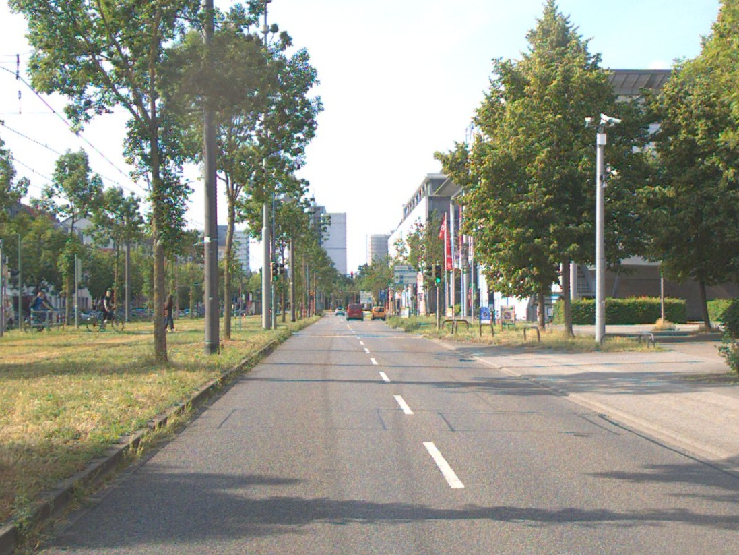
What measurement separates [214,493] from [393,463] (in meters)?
2.22

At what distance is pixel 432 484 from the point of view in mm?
9131

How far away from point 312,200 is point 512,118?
78.1 ft

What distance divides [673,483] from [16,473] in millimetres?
5506

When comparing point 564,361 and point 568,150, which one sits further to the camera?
point 568,150

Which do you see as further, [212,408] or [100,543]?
[212,408]

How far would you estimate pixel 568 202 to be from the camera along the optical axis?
3896 cm

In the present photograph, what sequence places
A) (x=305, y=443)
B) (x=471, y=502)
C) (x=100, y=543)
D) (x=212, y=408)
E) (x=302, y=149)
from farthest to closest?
(x=302, y=149)
(x=212, y=408)
(x=305, y=443)
(x=471, y=502)
(x=100, y=543)

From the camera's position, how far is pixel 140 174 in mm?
21241

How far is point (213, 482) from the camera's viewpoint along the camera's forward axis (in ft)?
30.3

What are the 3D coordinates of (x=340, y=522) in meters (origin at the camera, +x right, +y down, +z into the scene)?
(-0.20, 1.61, 7.49)

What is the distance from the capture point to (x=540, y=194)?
123ft

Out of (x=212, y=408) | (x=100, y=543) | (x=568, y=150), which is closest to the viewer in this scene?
(x=100, y=543)

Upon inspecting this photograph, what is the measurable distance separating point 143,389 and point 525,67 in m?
26.6

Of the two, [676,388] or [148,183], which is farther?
[148,183]

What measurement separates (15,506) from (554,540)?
3.50 m

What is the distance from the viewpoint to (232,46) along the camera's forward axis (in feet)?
69.2

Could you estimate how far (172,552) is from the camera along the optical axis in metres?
6.62

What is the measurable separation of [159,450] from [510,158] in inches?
1152

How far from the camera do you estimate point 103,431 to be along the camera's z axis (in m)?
11.0

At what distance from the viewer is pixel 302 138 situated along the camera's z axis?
1396 inches

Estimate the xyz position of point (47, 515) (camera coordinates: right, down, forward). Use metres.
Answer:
(-2.07, 1.46, 7.02)

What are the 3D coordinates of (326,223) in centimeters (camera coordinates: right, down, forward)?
(-289, -347, 7396)
